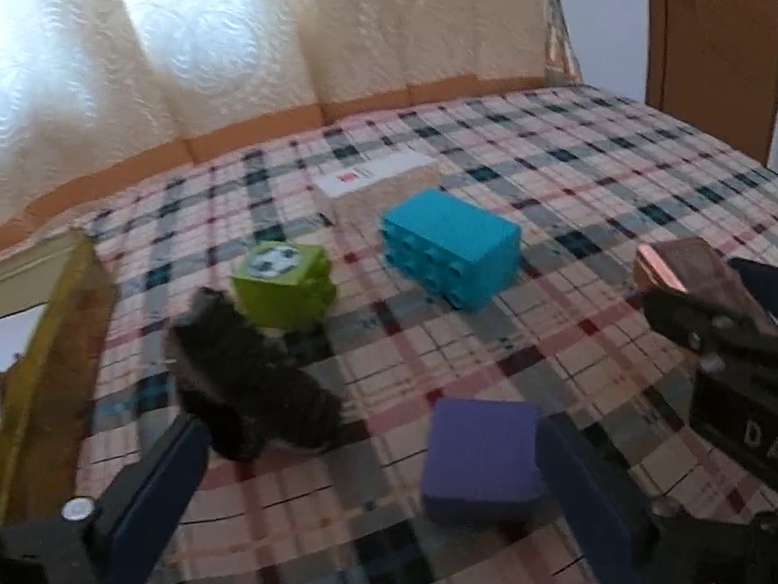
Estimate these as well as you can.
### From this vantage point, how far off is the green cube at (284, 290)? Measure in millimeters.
195 mm, roughly.

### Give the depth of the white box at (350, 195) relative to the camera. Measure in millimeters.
I'd say 262 mm.

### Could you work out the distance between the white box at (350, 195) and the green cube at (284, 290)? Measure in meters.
roughly 0.095 m

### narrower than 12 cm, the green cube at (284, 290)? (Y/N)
Y

